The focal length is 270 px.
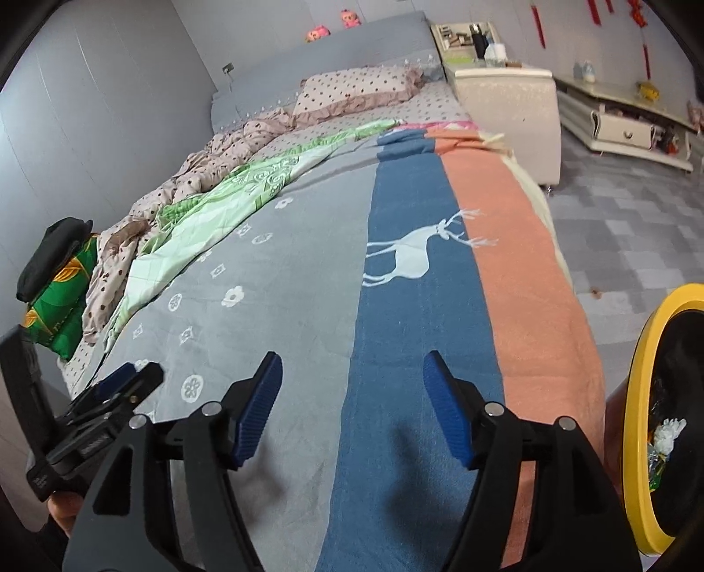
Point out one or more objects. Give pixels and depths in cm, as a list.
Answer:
- white nightstand [505, 110]: 80.6 cm

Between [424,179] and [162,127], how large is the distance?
2248 millimetres

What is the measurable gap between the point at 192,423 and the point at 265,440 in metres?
0.186

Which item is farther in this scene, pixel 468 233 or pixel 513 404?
pixel 468 233

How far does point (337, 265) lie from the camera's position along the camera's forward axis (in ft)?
1.171

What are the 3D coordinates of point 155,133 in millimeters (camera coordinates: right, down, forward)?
(-1546, -1191, 1435)

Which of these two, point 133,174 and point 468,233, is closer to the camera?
point 468,233

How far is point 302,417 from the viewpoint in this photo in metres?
0.223

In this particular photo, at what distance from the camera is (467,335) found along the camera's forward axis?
8.56 inches

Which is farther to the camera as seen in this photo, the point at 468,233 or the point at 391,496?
the point at 468,233

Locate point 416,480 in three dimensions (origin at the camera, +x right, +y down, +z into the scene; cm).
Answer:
(4.5, 13.9, 15.3)

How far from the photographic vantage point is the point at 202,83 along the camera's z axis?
1.736 metres

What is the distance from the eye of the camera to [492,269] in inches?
9.94

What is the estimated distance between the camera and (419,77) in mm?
1275

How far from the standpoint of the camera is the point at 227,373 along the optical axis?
0.971ft

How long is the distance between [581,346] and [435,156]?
41.0 cm

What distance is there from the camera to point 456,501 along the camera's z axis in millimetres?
131

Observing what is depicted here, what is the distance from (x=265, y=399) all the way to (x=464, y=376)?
6.35 inches
